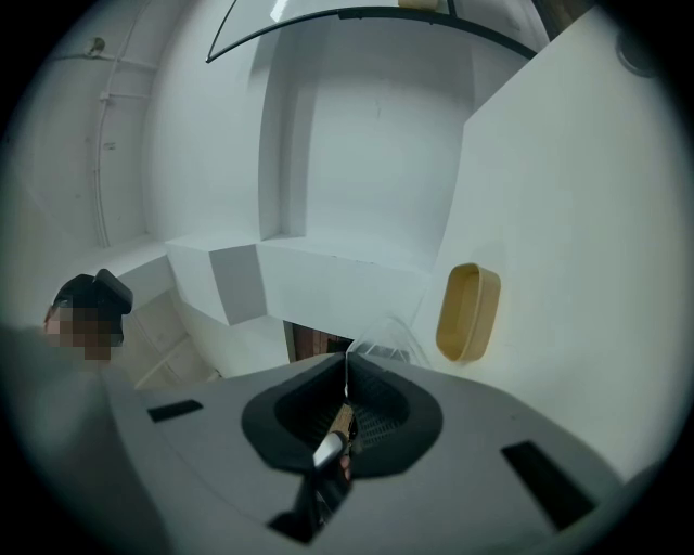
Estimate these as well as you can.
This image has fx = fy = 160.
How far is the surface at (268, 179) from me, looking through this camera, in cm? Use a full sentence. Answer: In this image, the depth of the surface at (268, 179) is roughly 61.6 cm.
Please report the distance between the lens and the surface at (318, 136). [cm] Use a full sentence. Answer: The surface at (318, 136) sits 56.9 cm from the camera.
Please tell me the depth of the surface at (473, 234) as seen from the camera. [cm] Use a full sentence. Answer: The surface at (473, 234) has a depth from the camera of 29.7 cm.
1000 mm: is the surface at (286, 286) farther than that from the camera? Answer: no
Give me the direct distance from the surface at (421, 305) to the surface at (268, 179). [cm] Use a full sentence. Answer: Between the surface at (421, 305) and the surface at (268, 179), the distance is 81.5 cm.
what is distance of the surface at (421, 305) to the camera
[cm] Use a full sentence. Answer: The estimated depth of the surface at (421, 305) from the camera is 56.7 cm.
